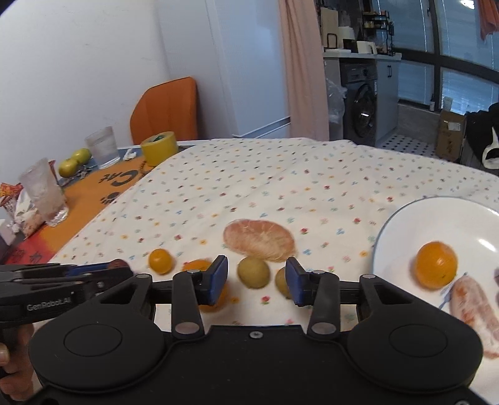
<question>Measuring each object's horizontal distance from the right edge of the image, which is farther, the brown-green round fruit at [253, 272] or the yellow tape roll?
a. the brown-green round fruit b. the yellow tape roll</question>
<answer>b.</answer>
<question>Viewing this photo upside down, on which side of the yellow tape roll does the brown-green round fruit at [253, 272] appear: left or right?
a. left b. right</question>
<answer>a.</answer>
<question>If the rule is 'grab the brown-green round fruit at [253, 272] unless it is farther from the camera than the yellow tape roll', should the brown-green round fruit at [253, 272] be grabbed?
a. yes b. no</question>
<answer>a.</answer>
